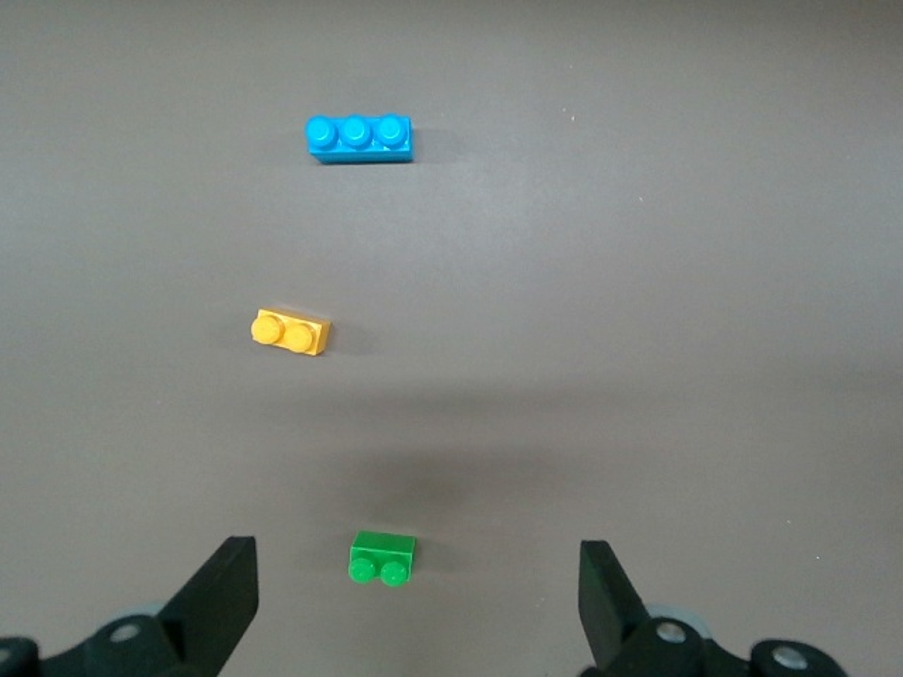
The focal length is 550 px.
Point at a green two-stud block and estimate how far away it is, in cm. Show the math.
Pixel: (384, 556)
Endpoints: (349, 556), (413, 562)
Span in the image = √((413 - 349)² + (562 - 556)²) = 64 px
Actual span ≈ 6.3 cm
Depth = focal length × actual span / span in the image = 550 × 6.3 / 64 = 54.1 cm
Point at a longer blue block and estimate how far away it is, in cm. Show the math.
Pixel: (356, 137)
Endpoints: (308, 138), (412, 138)
Span in the image = 412 - 308 = 104 px
Actual span ≈ 9.4 cm
Depth = focal length × actual span / span in the image = 550 × 9.4 / 104 = 49.7 cm
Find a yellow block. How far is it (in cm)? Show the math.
Pixel: (287, 330)
Endpoints: (253, 322), (326, 340)
Span in the image = √((326 - 253)² + (340 - 322)²) = 75 px
Actual span ≈ 6.9 cm
Depth = focal length × actual span / span in the image = 550 × 6.9 / 75 = 50.6 cm
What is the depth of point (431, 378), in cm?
56.5
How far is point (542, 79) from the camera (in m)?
0.531
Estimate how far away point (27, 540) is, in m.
0.587
